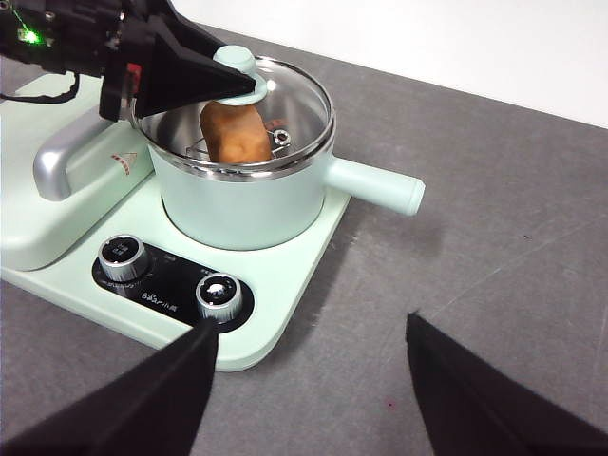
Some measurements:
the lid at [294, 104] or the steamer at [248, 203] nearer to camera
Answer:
steamer
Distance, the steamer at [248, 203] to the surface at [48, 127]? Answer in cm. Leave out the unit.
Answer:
23.1
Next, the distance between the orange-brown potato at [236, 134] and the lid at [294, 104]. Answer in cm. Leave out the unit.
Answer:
7.3
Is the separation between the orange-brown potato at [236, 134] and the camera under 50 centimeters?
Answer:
yes
